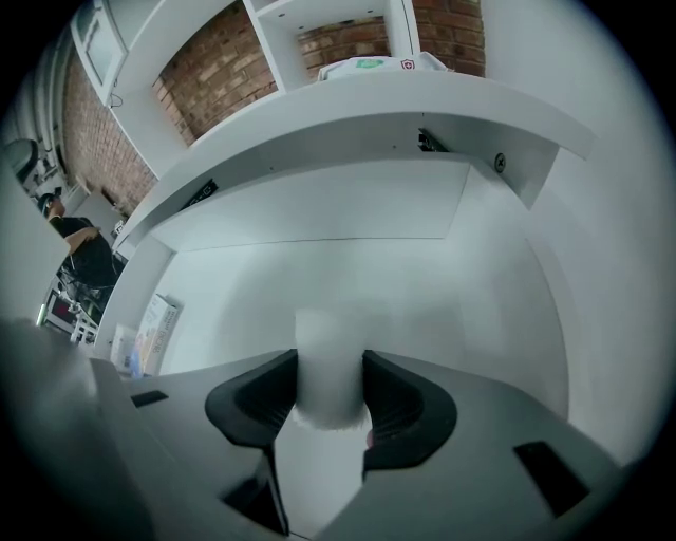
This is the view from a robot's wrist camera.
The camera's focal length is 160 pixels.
Which of point (217,265) or point (264,199) is the shorter distance from the camera? -> Point (264,199).
Which is the more faraway one, point (336,172) or point (331,229)? -> Point (331,229).
Tell me the distance from the camera to point (245,259). Measure in mm. -> 183 mm.
Less than 70 mm from the camera: is that where point (319,286) is? (Y/N) -> N.
Straight-line distance, point (264,199) to point (331,229) in mm? -> 69 mm.
Estimate the camera's range to point (310,260). Measure in mm. -> 159 mm.
